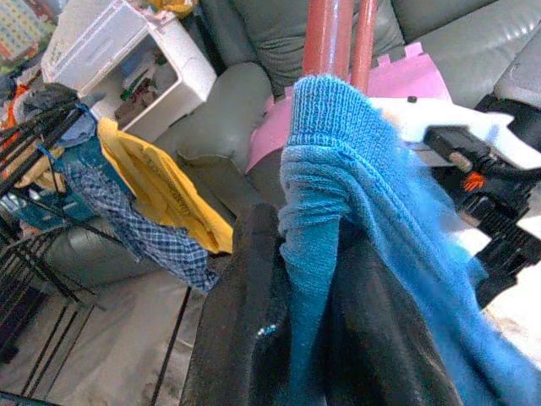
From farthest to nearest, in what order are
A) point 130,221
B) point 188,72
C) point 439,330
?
point 188,72 → point 130,221 → point 439,330

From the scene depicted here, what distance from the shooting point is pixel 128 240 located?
0.812m

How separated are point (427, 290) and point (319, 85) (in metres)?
0.063

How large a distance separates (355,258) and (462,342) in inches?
2.02

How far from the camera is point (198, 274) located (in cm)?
76.4

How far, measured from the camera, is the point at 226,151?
3.249ft

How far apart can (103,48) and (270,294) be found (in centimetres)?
127.5

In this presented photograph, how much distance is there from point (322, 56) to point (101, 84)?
1299 mm

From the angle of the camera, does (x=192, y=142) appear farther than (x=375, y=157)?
Yes

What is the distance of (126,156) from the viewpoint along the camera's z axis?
0.855 meters

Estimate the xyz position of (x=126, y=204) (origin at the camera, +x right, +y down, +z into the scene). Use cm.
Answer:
(-32.2, 0.4, 75.2)

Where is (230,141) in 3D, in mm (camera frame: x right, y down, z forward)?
(-124, -177, 998)

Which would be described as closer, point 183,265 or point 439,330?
point 439,330

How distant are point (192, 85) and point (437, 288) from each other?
1170 mm

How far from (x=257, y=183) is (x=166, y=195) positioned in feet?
0.869

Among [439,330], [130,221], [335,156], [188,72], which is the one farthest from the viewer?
[188,72]

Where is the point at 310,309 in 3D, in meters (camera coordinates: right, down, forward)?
(0.007, 0.021, 0.066)

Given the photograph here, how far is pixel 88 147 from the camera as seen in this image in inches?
44.54

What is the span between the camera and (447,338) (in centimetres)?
9.4

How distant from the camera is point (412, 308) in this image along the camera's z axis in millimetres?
62

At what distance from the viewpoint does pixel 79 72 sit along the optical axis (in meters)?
1.096

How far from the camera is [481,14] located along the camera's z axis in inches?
40.33

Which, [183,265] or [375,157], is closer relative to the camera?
[375,157]
